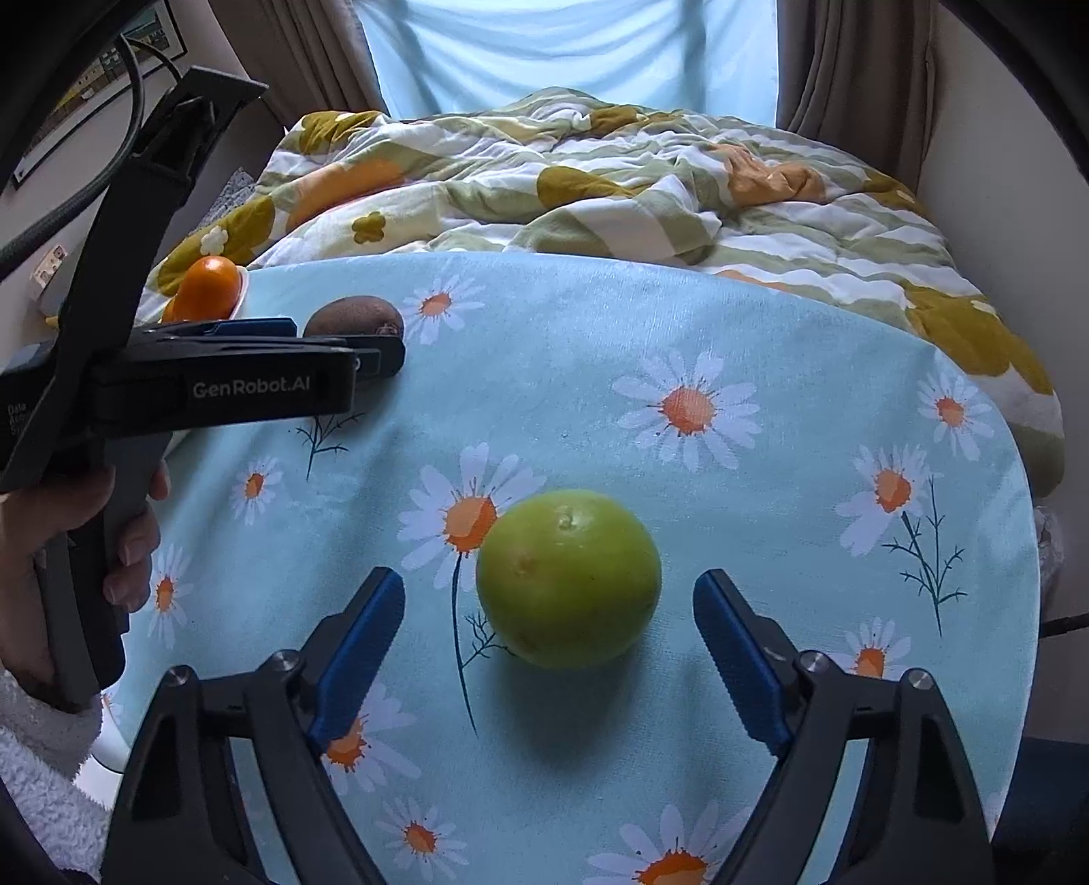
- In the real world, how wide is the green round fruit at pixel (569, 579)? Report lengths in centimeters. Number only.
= 5.0
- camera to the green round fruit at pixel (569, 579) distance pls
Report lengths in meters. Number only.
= 0.095
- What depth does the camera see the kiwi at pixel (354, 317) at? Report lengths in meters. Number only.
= 0.176
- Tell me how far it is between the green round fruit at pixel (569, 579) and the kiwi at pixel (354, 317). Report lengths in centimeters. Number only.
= 15.9
